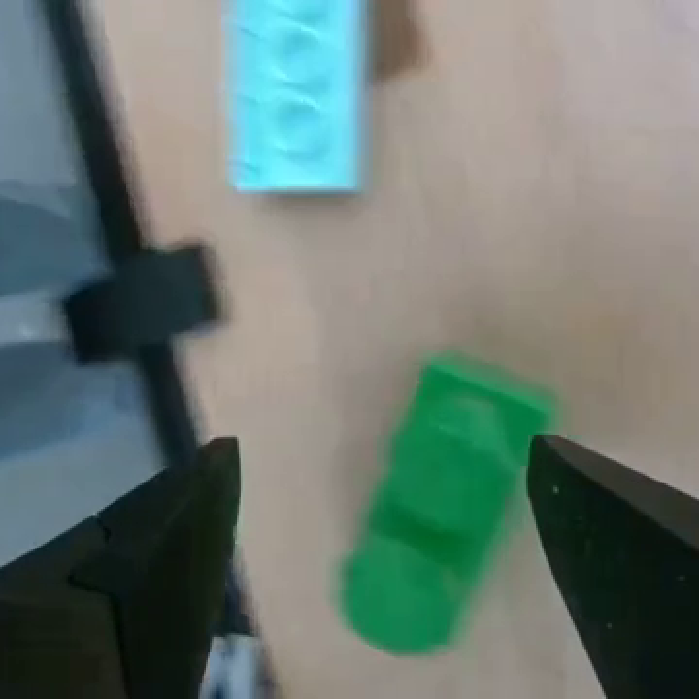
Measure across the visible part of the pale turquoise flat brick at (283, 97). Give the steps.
True size ~ 3.4 cm
Edges: (228, 97), (366, 97)
Apparent size = 366 - 228 = 138 px
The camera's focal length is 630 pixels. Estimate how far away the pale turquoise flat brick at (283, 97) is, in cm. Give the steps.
Depth = focal length * true size / apparent size = 630 * 3.4 / 138 = 15.5 cm
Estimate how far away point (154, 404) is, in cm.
19.4
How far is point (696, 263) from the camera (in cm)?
13.1
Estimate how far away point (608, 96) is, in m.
0.133
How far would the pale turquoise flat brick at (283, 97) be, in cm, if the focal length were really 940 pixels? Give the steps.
Depth = focal length * true size / apparent size = 940 * 3.4 / 138 = 23.2 cm
